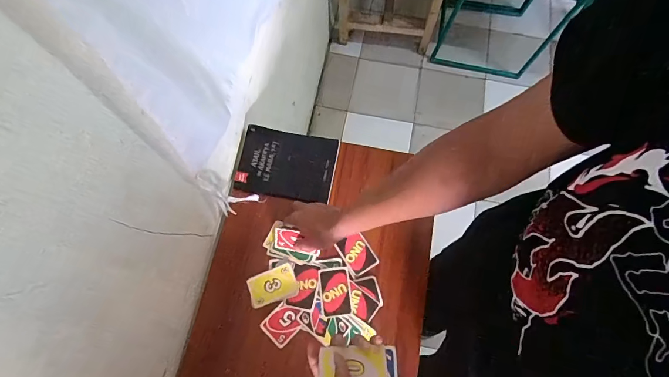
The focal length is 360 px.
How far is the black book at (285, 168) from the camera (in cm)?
72.6
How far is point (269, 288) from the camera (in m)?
0.65
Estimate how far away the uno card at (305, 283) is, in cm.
65.8
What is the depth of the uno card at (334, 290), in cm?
65.3
